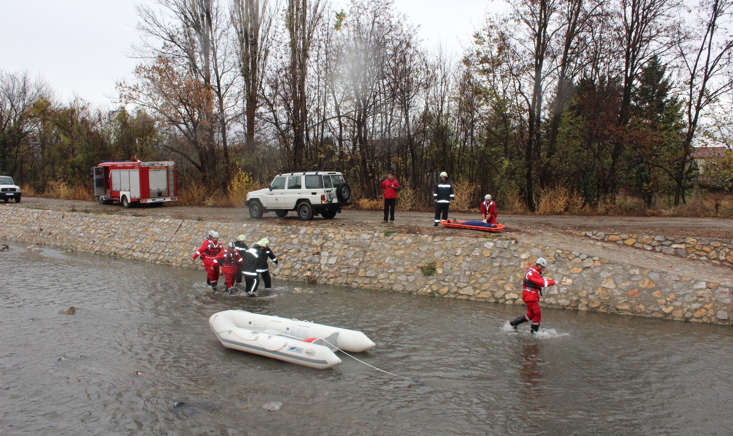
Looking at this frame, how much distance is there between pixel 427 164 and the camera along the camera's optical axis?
26.6 meters

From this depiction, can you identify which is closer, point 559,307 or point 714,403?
point 714,403

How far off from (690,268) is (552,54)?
1359 cm

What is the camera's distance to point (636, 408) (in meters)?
6.90

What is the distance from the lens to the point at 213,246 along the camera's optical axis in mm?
13594

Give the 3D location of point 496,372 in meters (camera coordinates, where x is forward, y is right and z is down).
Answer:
(8.08, 2.16, 2.55)

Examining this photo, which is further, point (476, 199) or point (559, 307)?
point (476, 199)

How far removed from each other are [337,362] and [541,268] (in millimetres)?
4336

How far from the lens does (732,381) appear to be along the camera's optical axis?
7.71 meters

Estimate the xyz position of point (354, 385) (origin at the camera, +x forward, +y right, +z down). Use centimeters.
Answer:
(766, -19, 263)

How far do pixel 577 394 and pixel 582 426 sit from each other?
947 millimetres

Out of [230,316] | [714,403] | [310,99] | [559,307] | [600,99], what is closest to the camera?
[714,403]

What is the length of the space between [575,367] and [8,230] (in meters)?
28.7

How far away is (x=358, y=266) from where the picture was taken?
15.1 m

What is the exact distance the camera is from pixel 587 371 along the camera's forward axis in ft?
26.6

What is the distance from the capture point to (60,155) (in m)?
41.1

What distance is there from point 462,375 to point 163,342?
226 inches

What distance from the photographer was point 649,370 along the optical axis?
816cm

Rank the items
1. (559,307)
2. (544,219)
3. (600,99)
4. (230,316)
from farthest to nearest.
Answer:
1. (600,99)
2. (544,219)
3. (559,307)
4. (230,316)

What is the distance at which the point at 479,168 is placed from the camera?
26125 millimetres

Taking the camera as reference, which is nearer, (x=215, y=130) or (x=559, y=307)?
(x=559, y=307)

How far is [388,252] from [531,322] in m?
5.91

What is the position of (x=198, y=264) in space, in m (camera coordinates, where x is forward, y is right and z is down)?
(17.70, -6.12, 1.69)
